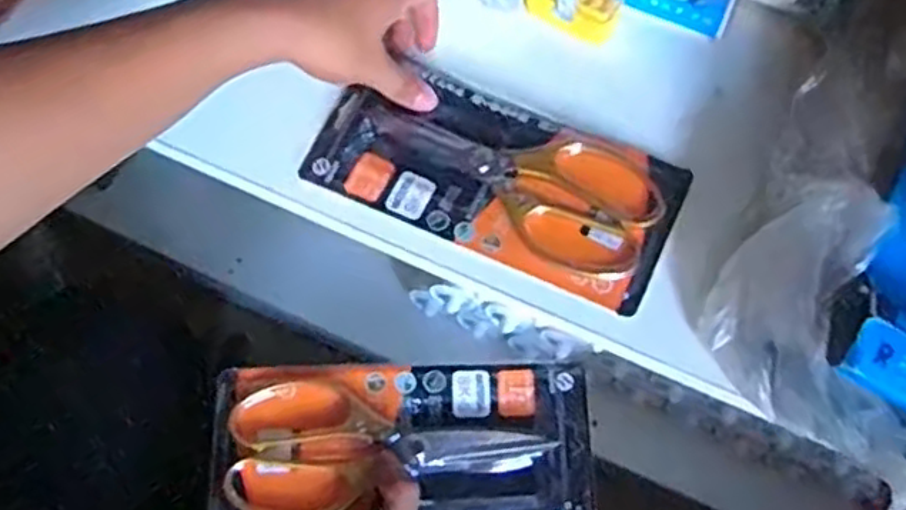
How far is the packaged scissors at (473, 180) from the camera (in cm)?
53.3
